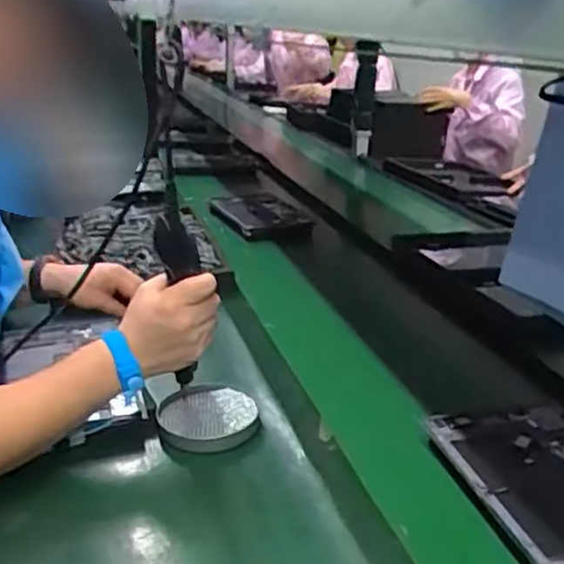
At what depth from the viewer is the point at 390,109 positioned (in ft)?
7.791

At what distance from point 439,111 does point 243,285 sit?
1.561 m

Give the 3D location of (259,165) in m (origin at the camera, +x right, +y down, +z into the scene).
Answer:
(-0.064, -0.332, 1.994)

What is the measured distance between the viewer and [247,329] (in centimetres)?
99.0

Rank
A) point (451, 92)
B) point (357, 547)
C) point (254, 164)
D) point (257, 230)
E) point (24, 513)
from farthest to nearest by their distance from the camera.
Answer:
point (451, 92) > point (254, 164) > point (257, 230) > point (24, 513) > point (357, 547)

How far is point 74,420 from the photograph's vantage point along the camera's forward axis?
71.8 cm

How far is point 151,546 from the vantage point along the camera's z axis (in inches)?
24.11

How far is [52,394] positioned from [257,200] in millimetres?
938

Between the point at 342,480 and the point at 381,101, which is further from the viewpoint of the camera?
the point at 381,101

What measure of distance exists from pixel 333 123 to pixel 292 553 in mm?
2033

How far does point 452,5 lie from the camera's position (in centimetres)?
45.7

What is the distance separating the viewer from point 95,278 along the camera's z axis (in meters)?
0.933

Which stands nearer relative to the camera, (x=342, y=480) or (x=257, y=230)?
(x=342, y=480)

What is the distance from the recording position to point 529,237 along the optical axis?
0.950 metres

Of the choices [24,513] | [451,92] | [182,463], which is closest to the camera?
[24,513]

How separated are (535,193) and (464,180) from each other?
1143 millimetres

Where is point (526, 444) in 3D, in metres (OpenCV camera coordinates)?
(0.259, 0.172, 0.721)

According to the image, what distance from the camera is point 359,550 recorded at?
23.09 inches

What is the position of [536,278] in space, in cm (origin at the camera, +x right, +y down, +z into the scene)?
(36.0, -0.4, 97.3)

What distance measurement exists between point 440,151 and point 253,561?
90.35 inches

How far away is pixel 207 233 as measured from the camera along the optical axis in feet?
4.160

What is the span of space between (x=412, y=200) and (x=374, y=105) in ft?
2.574
